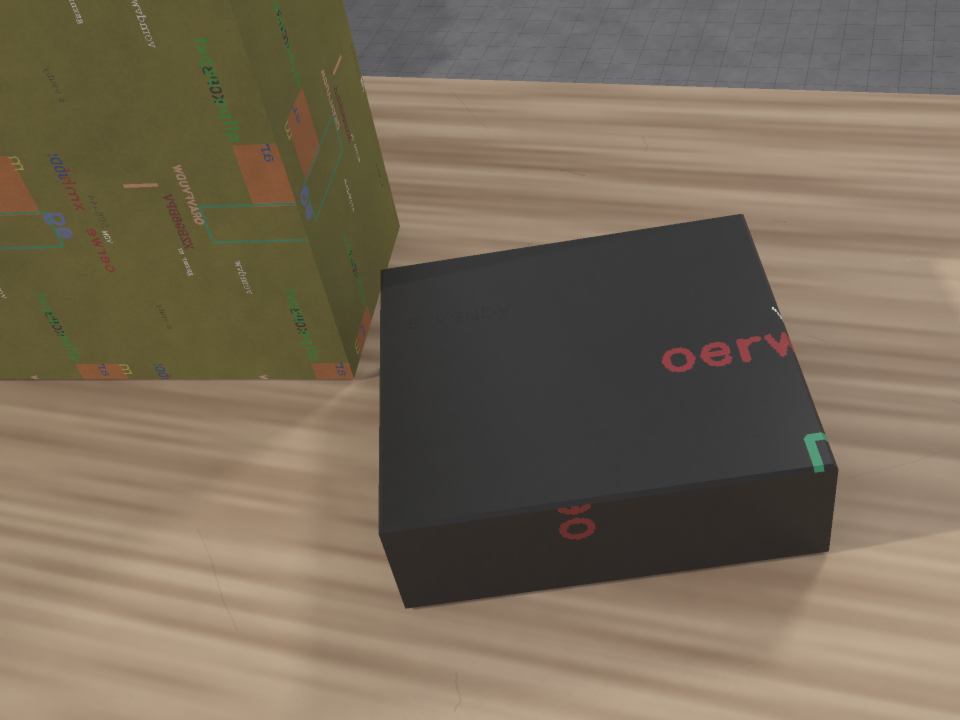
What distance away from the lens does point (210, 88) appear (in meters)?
0.210

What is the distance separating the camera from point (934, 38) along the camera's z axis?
1.986m

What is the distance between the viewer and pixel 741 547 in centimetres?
20.8

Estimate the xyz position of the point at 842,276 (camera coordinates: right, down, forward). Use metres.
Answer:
(0.085, -0.020, 0.263)

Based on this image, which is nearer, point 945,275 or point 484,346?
point 484,346

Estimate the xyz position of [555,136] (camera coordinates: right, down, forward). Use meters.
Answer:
(0.022, -0.064, 0.322)

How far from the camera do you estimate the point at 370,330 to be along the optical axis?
0.275m

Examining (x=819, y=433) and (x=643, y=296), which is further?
(x=643, y=296)

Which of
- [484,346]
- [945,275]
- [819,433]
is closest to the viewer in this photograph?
[819,433]

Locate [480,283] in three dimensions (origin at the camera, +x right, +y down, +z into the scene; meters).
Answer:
(0.000, -0.016, 0.241)

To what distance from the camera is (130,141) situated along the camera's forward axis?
0.221 meters

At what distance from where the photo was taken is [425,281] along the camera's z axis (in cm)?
24.4

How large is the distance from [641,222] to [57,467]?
154mm

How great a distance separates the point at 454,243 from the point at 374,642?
0.387ft

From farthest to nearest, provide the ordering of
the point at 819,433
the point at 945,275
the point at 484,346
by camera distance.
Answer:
1. the point at 945,275
2. the point at 484,346
3. the point at 819,433

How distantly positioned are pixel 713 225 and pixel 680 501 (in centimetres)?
7.3

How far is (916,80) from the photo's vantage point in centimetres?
190.4

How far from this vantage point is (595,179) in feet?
0.999

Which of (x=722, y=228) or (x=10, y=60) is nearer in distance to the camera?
(x=10, y=60)

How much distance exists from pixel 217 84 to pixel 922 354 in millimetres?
157

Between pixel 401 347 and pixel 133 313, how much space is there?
0.069 m

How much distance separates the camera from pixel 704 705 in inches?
7.62

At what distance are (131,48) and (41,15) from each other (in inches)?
0.66
